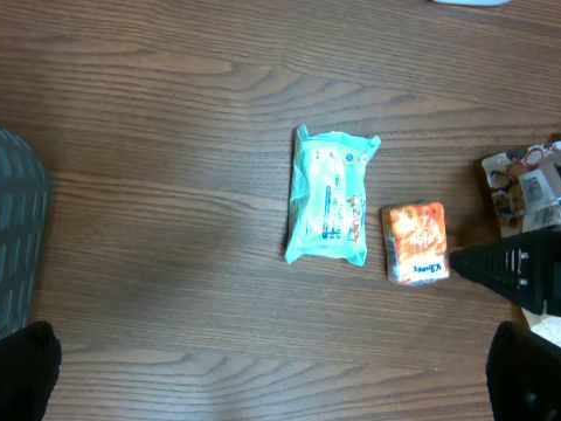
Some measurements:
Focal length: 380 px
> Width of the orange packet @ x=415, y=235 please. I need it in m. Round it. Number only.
0.05
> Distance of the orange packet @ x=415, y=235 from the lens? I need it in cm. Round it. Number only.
36
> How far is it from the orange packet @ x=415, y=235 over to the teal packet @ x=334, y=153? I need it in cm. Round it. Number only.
11
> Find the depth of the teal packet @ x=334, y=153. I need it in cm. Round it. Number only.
35
